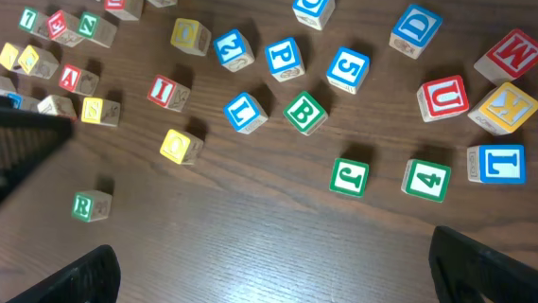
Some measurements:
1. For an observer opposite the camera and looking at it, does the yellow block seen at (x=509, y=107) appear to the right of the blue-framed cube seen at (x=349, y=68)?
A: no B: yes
A
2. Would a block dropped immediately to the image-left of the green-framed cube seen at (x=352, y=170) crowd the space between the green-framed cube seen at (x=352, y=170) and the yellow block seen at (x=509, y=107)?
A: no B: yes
A
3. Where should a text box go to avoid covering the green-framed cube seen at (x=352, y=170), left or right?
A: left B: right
A
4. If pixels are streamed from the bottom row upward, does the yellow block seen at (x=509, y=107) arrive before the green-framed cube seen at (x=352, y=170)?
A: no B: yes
A
